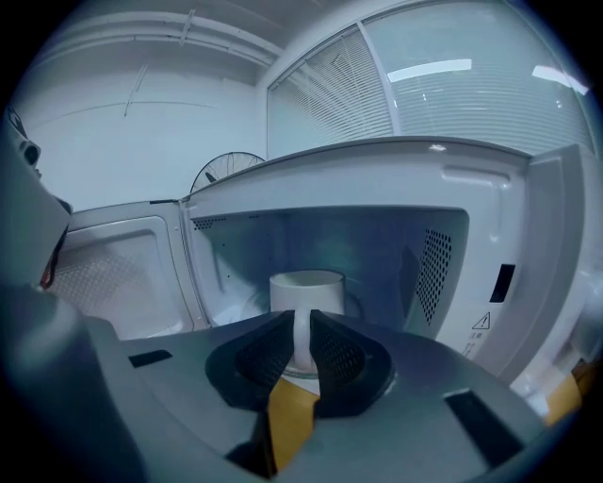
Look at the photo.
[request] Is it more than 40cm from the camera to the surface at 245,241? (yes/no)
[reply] no
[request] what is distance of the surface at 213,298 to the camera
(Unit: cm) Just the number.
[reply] 21.6
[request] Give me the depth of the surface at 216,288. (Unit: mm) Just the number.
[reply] 223
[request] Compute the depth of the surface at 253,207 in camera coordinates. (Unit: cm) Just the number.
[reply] 10.7
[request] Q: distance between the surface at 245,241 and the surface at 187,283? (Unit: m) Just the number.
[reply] 0.135
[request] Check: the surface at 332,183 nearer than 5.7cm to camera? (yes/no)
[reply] no
